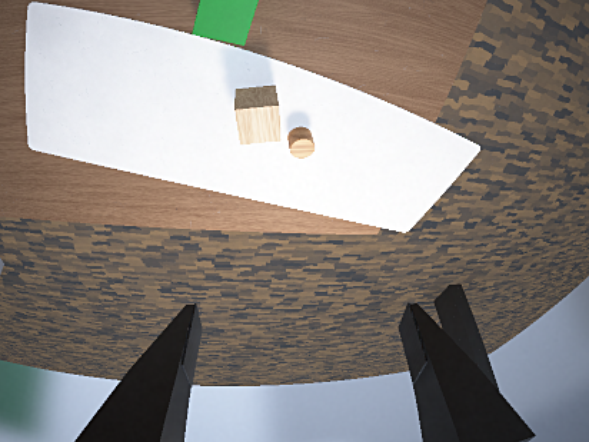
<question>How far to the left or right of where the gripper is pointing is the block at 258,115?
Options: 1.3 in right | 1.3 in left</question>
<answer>1.3 in left</answer>
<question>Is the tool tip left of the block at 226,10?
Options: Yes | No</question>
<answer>No</answer>
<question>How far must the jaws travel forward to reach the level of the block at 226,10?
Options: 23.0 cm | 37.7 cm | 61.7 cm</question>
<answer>23.0 cm</answer>
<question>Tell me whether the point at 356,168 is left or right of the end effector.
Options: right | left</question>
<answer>right</answer>
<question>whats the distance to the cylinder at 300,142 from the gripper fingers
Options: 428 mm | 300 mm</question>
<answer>300 mm</answer>
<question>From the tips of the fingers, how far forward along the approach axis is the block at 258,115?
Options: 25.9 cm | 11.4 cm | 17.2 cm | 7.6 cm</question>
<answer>25.9 cm</answer>
